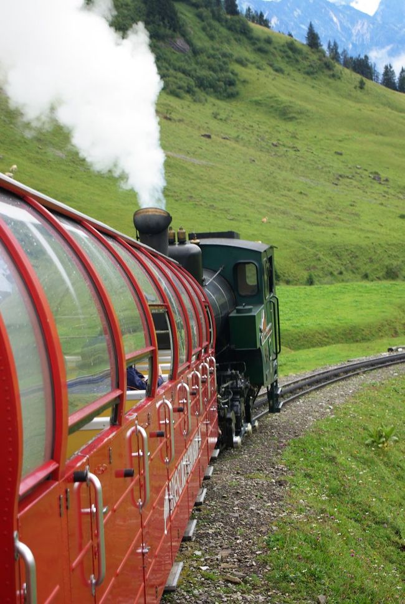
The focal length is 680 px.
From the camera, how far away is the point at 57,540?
280 centimetres

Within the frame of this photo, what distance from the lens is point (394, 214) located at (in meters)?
78.4

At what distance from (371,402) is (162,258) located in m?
11.0

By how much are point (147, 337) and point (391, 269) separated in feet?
178

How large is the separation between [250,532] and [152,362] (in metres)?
3.45

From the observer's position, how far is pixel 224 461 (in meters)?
10.9

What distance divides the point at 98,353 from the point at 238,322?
8496 millimetres

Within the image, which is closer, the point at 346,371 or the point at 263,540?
the point at 263,540

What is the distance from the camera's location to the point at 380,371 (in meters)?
22.2

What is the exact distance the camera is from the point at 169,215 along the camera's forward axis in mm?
9492

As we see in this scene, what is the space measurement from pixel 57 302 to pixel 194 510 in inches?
233

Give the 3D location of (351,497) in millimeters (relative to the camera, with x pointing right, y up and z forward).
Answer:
(2092, -2750, 9578)

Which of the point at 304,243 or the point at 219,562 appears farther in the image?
the point at 304,243

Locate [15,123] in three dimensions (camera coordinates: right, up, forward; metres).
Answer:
(-18.32, 17.47, 66.56)

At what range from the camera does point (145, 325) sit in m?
5.11

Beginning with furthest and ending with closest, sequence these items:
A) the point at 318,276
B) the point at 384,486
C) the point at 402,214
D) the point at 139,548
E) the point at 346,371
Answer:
the point at 402,214 → the point at 318,276 → the point at 346,371 → the point at 384,486 → the point at 139,548

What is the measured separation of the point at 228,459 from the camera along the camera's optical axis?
36.1 feet

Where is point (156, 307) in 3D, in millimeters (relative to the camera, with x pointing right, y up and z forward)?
(-402, -51, 5887)

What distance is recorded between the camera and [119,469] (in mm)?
4000

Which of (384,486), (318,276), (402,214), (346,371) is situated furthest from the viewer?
(402,214)

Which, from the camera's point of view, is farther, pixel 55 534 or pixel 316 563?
pixel 316 563

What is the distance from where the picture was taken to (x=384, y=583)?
7.09m

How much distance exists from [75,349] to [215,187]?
233 ft
